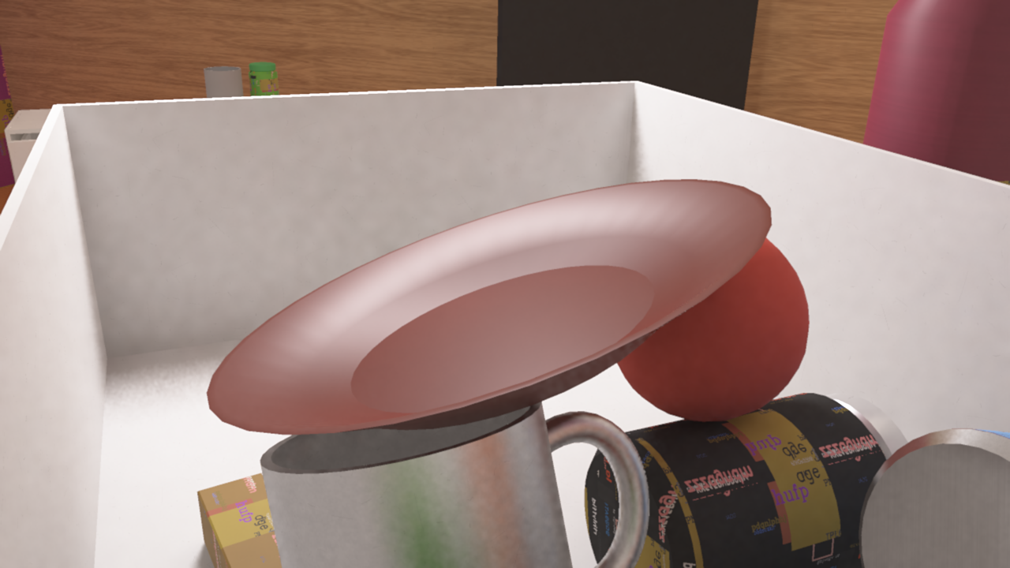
The estimated depth of the jar seen at <753, 486> from the camera is 311 mm.
Of the point at <50, 254> and the point at <356, 394>, nearest the camera position is the point at <356, 394>.
Between the plate seen at <491, 311> and the point at <355, 27>, the one that comes first in depth is the plate seen at <491, 311>.
The camera sees the point at <730, 140> at a depth of 531 mm.
The depth of the point at <475, 424> is 271 mm.
The distance between the lens and the point at <264, 525> is 350 mm.
The camera sees the point at <582, 409> at a depth of 501 mm.
